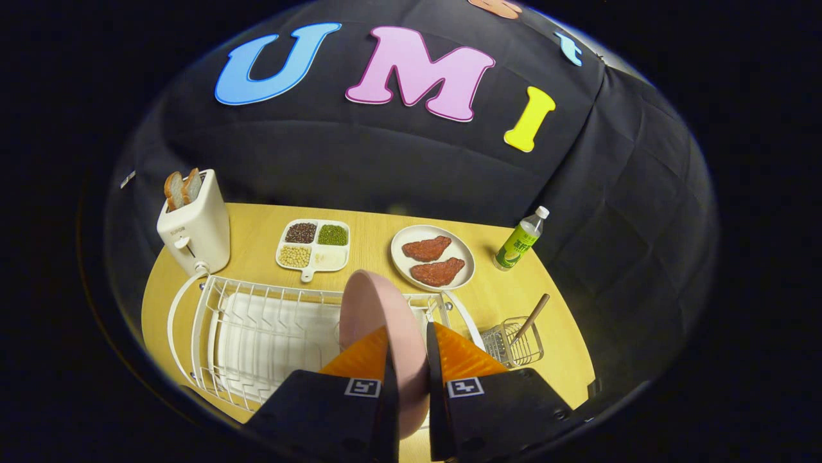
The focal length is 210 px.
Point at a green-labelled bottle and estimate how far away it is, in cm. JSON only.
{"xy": [526, 233], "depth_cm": 43.3}
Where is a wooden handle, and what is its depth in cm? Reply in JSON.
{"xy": [543, 299], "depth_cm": 28.4}
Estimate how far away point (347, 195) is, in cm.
56.4
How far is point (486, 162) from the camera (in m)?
0.610
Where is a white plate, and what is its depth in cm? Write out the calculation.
Pixel: (412, 233)
Edges: (393, 239), (471, 278)
Size in the image = √((471 − 393)² + (278 − 239)²) = 87 px
True size ≈ 20.0 cm
Depth = focal length × true size ÷ size in the image = 210 × 20.0 ÷ 87 = 48.3 cm
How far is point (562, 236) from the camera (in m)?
0.781
